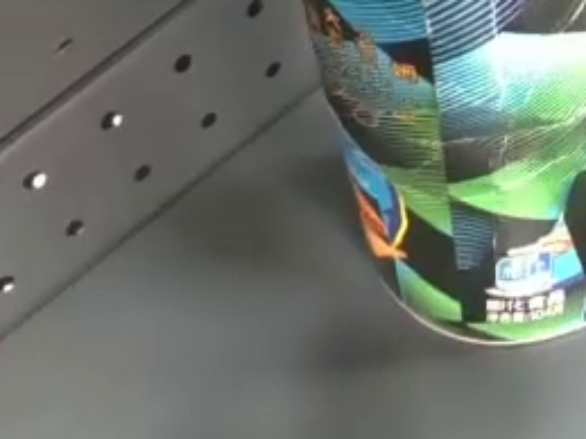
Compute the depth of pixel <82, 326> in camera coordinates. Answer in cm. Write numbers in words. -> Twenty centimetres.
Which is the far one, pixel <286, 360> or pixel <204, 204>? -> Pixel <204, 204>.
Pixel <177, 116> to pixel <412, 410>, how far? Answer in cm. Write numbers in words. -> Ten centimetres.
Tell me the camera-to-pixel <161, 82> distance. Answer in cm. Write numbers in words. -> Nineteen centimetres.
